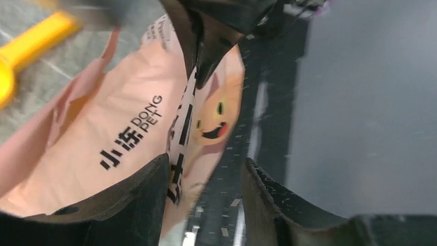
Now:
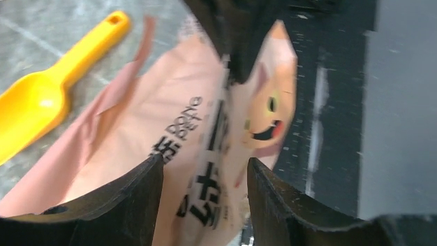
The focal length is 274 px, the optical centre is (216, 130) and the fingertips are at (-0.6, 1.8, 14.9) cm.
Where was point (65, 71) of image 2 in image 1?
[16, 55]
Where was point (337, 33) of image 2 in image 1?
[277, 54]
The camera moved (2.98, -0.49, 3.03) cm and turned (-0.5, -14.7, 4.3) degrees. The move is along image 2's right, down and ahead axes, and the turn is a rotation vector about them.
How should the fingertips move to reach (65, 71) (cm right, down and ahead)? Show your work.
Match in image 1: (16, 55)
Lens distortion: small
Corrected for the turn = (16, 55) rotated by (0.5, 14.7, -4.3) degrees = (104, 73)
Shift in x = 104 - 65 = 39 px
Pixels from centre = 104 - 216 = -112 px
Depth = (focal length * move right - pixels from centre * move ahead) / shift = (274 * 2.98 - (-112) * 3.03) / 39 = (816.52 - (-339.36)) / 39 = 1155.88 / 39 = 29.6 cm
Right of the camera = (x - centre x) * depth / focal length = (65 - 216) * 29.6 / 274 = -16.3 cm
Down from the camera = (y - centre y) * depth / focal length = (71 - 130) * 29.6 / 274 = -6.4 cm
Offset = (right, down, depth) - fingertips = (-16.3, -6.4, 29.6) - (-0.6, 1.8, 14.9) = (-15.7, -8.2, 14.7) cm
Would the fingertips close on that exact spot? no
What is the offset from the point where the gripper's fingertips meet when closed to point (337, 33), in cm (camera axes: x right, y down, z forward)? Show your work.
Match in image 1: (277, 54)
Lens distortion: small
Corrected for the turn = (277, 54) rotated by (0.5, 14.7, -4.3) degrees = (350, 36)
Shift in x = 350 - 337 = 13 px
Pixels from centre = 350 - 216 = 134 px
Depth = (focal length * move right - pixels from centre * move ahead) / shift = (274 * 2.98 - 134 * 3.03) / 13 = (816.52 - 406.02) / 13 = 410.5 / 13 = 31.6 cm
Right of the camera ~ 14.1 cm
Down from the camera ~ -11.3 cm
Offset = (right, down, depth) - fingertips = (14.1, -11.3, 31.6) - (-0.6, 1.8, 14.9) = (14.7, -13.1, 16.7) cm
Would the fingertips close on that exact spot? no
